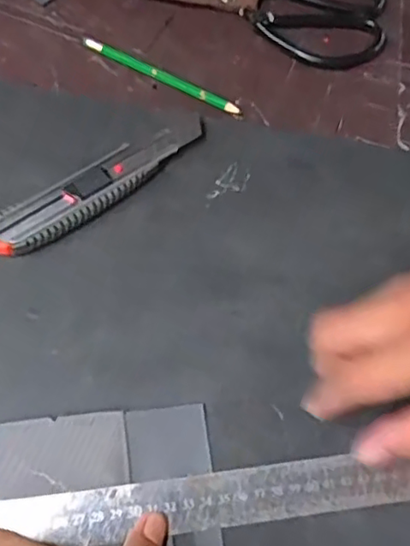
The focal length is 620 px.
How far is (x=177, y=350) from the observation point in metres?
0.380

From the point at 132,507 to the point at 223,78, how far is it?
1.045ft

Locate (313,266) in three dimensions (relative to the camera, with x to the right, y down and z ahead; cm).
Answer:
(7.1, -0.5, 41.1)

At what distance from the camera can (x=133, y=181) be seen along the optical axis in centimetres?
41.6

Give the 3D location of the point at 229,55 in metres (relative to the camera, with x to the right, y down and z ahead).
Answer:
(0.020, -0.175, 0.487)

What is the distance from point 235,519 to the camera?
34.6 centimetres

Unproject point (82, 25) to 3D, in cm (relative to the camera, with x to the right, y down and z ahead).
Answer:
(-10.2, -20.6, 49.8)

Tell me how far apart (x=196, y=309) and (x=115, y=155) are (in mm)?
124

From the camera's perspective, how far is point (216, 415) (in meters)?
0.370

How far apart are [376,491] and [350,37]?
0.345m

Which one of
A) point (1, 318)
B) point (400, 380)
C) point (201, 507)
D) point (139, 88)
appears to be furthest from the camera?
point (139, 88)

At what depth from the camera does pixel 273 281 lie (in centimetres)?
40.3

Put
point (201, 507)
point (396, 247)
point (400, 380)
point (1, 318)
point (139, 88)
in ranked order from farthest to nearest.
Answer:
point (139, 88) > point (396, 247) > point (1, 318) > point (201, 507) > point (400, 380)

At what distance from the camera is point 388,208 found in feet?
1.440

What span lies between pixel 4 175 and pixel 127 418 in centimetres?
19.0

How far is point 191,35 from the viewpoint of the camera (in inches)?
19.37

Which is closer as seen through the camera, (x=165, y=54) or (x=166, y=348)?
(x=166, y=348)

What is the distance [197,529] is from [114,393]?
0.283 feet

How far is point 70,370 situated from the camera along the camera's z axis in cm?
36.9

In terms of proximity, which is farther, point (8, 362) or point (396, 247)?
point (396, 247)

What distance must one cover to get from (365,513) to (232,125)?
0.269 metres

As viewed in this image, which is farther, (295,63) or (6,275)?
(295,63)

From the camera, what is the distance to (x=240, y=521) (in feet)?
1.136
